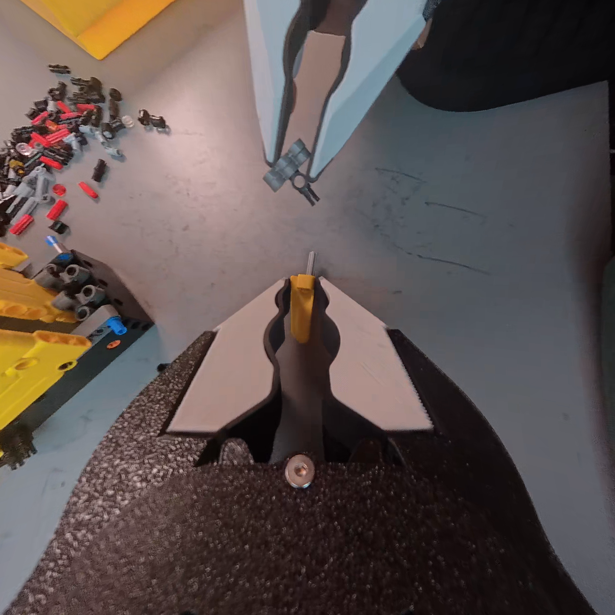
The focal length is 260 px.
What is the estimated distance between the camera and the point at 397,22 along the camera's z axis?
91mm

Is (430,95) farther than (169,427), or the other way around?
(430,95)

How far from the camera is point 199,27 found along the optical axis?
216 millimetres

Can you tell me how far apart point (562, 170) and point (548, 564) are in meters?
0.213

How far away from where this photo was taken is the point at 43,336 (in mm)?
104

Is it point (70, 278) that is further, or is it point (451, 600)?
point (70, 278)

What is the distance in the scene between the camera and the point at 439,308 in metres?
0.150

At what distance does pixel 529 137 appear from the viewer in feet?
0.558

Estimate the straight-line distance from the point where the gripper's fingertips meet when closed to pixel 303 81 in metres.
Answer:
0.163

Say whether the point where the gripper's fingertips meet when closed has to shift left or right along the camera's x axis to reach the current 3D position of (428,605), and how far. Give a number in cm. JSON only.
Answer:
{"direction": "right", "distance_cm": 1.7}

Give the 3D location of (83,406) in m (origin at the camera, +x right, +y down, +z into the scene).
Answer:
(-0.131, 0.058, 0.151)

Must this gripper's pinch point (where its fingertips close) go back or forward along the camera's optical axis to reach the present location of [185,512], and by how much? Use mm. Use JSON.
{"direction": "back", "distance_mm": 106}

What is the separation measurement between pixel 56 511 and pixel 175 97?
282 mm

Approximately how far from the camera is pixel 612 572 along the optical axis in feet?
0.380

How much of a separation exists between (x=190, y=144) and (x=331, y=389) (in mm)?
207

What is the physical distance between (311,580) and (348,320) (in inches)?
2.93

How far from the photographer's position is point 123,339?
14.7cm

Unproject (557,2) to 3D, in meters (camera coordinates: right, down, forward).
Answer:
(0.161, -0.196, 0.166)

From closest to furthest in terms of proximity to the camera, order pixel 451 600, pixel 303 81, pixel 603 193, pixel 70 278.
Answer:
1. pixel 451 600
2. pixel 70 278
3. pixel 603 193
4. pixel 303 81

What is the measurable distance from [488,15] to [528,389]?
0.775ft

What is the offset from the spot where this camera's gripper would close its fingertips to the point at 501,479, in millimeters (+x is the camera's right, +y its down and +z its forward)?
(41, 51, -98)

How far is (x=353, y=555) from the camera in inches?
1.64

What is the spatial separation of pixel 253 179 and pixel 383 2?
4.39 inches

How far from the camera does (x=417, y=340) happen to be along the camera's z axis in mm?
146

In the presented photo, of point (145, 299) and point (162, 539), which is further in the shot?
point (145, 299)

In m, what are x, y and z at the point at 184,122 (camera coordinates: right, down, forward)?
(-0.093, -0.140, 0.195)

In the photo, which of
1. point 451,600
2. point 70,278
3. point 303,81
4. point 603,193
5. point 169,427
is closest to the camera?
point 451,600
